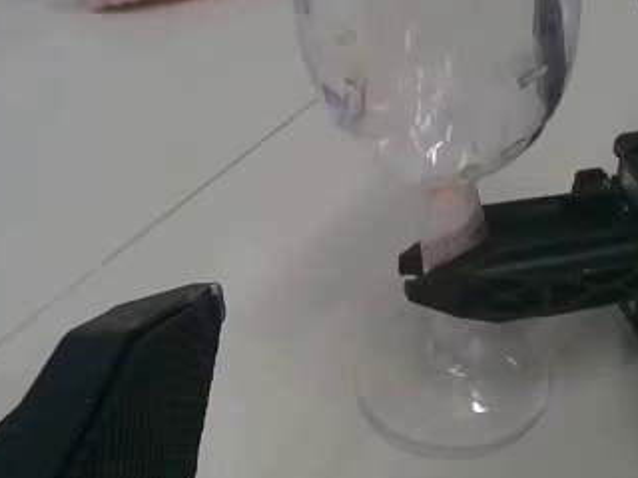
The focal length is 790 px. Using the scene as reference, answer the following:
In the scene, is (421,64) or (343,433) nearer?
(421,64)

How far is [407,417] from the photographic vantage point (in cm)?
24.2

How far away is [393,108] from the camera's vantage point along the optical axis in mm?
174

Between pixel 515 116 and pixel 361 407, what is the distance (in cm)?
11.4

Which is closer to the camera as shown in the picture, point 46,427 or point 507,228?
point 46,427

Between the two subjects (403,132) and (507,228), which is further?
(507,228)

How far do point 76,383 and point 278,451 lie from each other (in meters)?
0.174

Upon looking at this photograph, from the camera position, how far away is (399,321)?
0.899 ft

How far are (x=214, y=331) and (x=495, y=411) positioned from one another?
15.7 centimetres

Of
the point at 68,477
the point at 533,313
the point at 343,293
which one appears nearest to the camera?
the point at 68,477

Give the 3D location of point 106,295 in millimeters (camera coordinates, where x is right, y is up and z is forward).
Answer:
(-78, -21, 305)

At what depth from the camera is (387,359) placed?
10.30 inches

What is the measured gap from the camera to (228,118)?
39.9cm

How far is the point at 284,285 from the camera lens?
0.297 m

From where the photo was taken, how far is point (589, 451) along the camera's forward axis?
22.3 cm

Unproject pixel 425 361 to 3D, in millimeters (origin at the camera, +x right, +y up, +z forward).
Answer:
(36, -41, 258)

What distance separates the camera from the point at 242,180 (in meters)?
0.355

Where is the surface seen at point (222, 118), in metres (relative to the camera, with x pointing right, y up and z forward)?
(-0.046, 0.060, 0.400)

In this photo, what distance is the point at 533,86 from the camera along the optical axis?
17.1 centimetres

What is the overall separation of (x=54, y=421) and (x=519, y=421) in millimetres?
190

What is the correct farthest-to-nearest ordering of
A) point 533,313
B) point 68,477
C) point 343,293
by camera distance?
point 343,293 → point 533,313 → point 68,477

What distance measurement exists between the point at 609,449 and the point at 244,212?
0.179m

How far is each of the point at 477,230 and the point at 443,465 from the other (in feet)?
0.232
